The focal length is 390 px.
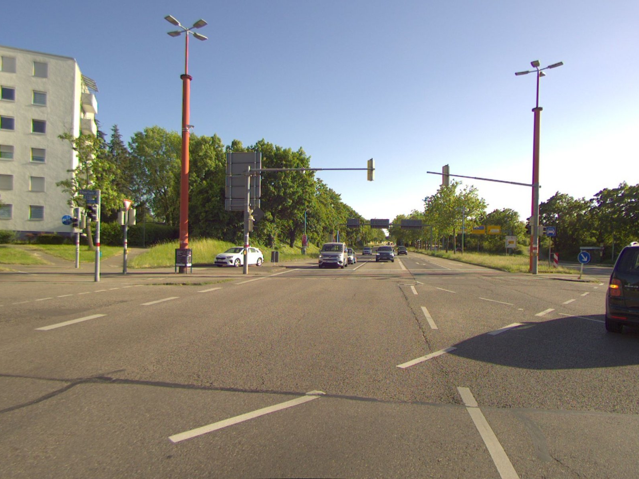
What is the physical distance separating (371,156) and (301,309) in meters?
15.7

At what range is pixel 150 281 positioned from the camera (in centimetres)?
1410

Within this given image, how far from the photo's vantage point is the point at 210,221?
134ft

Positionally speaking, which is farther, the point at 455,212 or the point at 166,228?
the point at 455,212

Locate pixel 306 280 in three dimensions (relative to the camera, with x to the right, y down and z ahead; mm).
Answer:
(-530, 1575, 15852)

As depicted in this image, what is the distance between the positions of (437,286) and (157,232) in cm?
3963

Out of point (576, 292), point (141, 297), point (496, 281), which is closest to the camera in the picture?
point (141, 297)

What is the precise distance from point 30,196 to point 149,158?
3290 centimetres

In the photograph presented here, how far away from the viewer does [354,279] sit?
16115mm

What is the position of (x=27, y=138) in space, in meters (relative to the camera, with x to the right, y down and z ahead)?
(-28.96, -9.65, 37.95)

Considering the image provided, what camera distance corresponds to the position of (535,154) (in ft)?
84.1

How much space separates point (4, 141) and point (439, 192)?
179 ft

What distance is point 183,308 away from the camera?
8.45 m

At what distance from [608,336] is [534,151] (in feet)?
72.8

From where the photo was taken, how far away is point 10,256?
24.1 meters

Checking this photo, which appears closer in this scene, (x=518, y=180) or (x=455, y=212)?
(x=518, y=180)

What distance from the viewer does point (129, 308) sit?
8.32 meters

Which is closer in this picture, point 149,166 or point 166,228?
point 166,228

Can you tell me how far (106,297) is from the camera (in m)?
9.82

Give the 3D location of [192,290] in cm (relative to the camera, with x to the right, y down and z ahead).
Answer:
(-383, 147, 1165)

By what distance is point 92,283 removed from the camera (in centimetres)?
1280

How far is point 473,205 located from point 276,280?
54.1 meters

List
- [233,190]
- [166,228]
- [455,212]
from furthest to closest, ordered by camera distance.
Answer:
[455,212], [166,228], [233,190]
